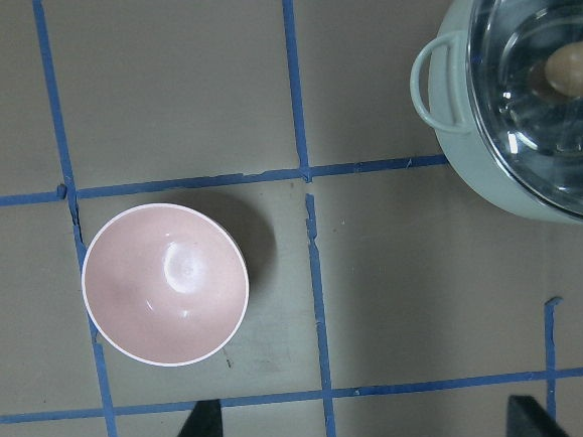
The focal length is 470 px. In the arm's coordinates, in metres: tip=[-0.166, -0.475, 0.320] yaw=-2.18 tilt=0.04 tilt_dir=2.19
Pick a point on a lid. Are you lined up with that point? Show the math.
Lid: at (560, 116)
Spot straight below the gripper: (341, 253)
Error right in the picture ~ 0.190 m
Error up in the picture ~ 0.130 m
Picture right, in the arm's axes = (cos(yaw), sin(yaw)) = (cos(-2.18), sin(-2.18)) = (-0.572, -0.820)
Picture up, in the arm's axes = (-sin(yaw), cos(yaw)) = (0.820, -0.572)
Move = error right * picture right + error up * picture up = 0.190 * (-0.572, -0.820) + 0.130 * (0.820, -0.572) = (-0.002, -0.230) m
Goal = tip + move = (-0.166, -0.475) + (-0.002, -0.230) = (-0.168, -0.705) m
Length of the move = sqrt((-0.002)**2 + (-0.230)**2) = 0.230 m
Lined up (within 0.02 m)? 0.230 >= 0.02, so no
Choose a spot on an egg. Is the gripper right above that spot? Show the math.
Egg: at (582, 69)
Spot straight below the gripper: (341, 253)
Error right in the picture ~ 0.190 m
Error up in the picture ~ 0.162 m
Picture right, in the arm's axes = (cos(yaw), sin(yaw)) = (cos(-2.18), sin(-2.18)) = (-0.572, -0.820)
Picture up, in the arm's axes = (-sin(yaw), cos(yaw)) = (0.820, -0.572)
Move = error right * picture right + error up * picture up = 0.190 * (-0.572, -0.820) + 0.162 * (0.820, -0.572) = (0.024, -0.248) m
Goal = tip + move = (-0.166, -0.475) + (0.024, -0.248) = (-0.142, -0.723) m
Length of the move = sqrt(0.024**2 + (-0.248)**2) = 0.249 m
Lined up (within 0.02 m)? 0.249 >= 0.02, so no
